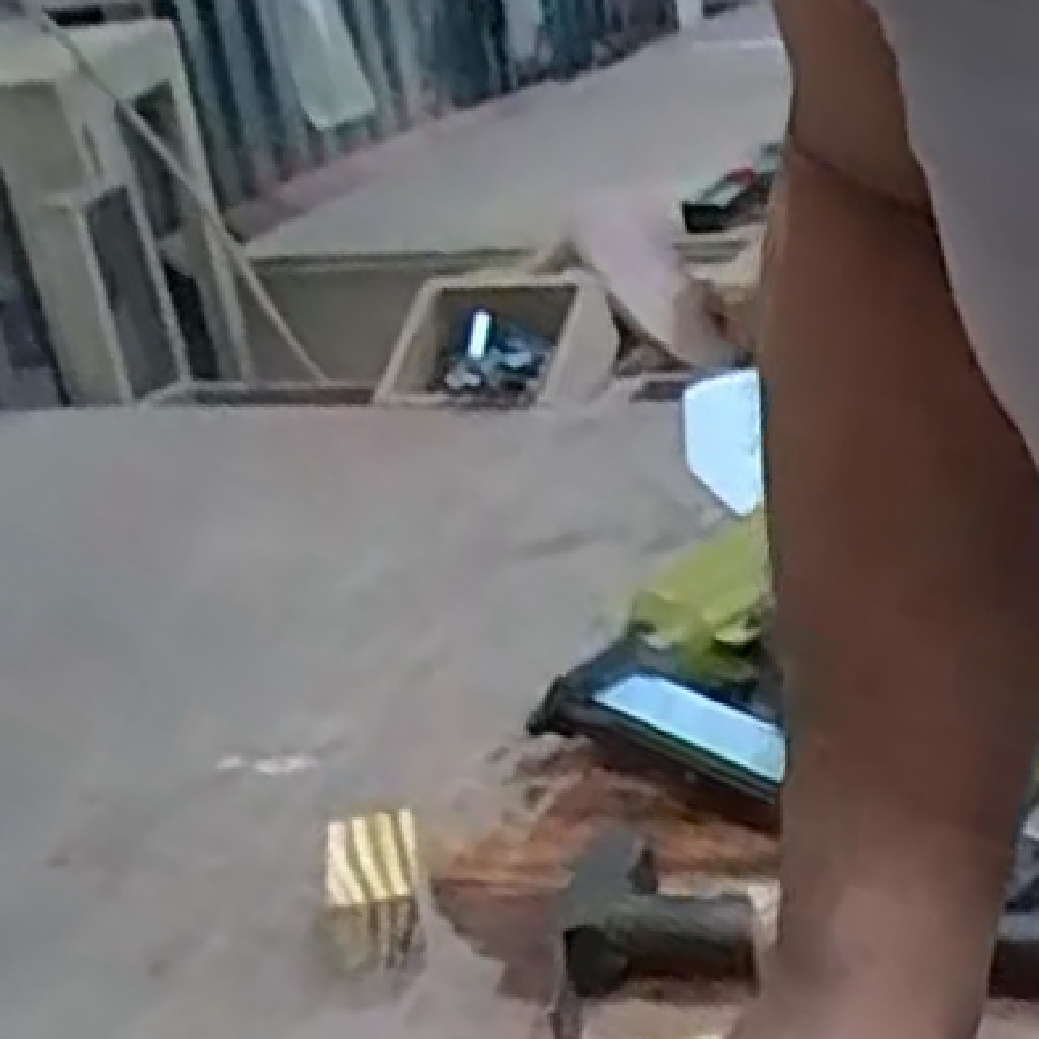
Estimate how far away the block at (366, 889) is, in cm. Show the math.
Edge pixels: (370, 811), (376, 971)
Actual span ~ 7.1 cm
Span in pixels = sqrt((376 - 370)**2 + (971 - 811)**2) = 160 px
Focal length ~ 1790 px
Depth = focal length * actual span / span in pixels = 1790 * 7.1 / 160 = 79.4 cm
